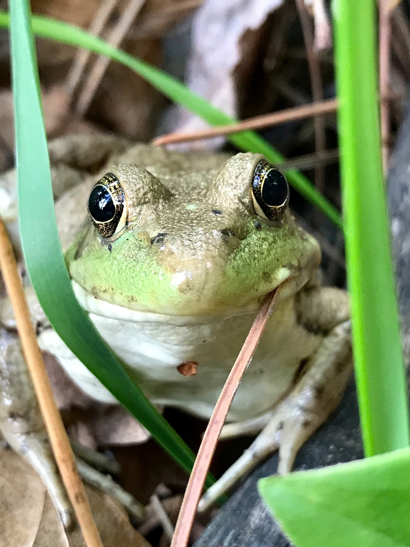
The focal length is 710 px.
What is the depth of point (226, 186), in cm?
7.0
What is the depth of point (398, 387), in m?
0.058
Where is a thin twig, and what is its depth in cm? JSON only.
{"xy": [253, 123], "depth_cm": 9.8}
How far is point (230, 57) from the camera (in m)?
0.122
